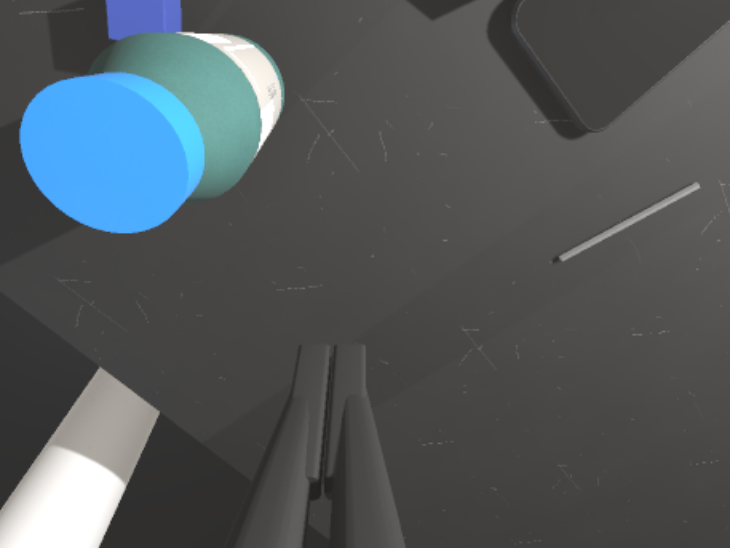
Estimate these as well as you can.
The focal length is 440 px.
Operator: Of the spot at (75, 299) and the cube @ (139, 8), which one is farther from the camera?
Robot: The spot at (75, 299)
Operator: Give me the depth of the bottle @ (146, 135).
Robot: Approx. 0.083 metres
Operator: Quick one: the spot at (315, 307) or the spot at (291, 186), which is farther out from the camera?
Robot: The spot at (315, 307)
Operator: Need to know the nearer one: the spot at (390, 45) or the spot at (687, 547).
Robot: The spot at (390, 45)
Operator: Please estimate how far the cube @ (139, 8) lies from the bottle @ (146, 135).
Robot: Approx. 0.116 metres
